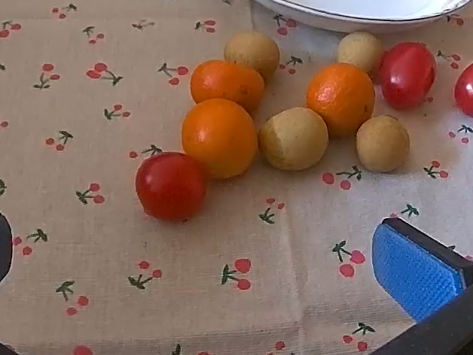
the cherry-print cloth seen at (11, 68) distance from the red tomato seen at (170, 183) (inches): 4.9
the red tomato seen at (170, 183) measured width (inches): 1.1
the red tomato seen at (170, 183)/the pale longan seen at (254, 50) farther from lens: pale longan
